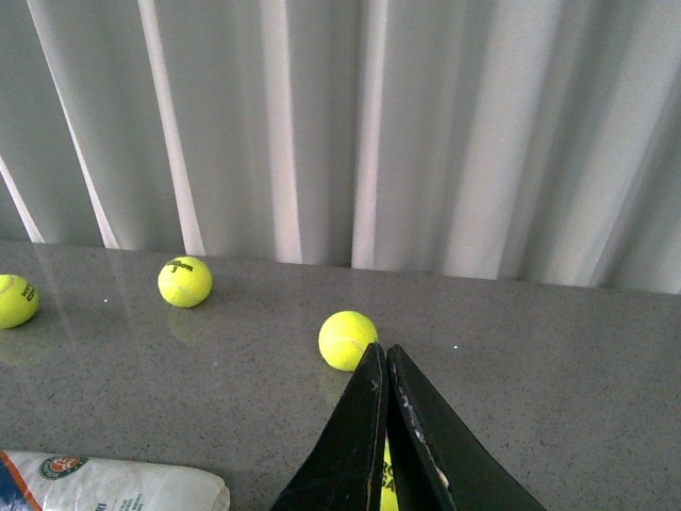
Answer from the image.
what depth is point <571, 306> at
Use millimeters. 609 mm
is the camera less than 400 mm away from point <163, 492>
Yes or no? yes
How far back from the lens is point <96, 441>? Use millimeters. 402 mm
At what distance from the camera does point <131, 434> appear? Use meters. 0.408 m
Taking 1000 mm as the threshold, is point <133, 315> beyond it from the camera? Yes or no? no
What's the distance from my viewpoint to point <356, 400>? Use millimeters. 78 mm
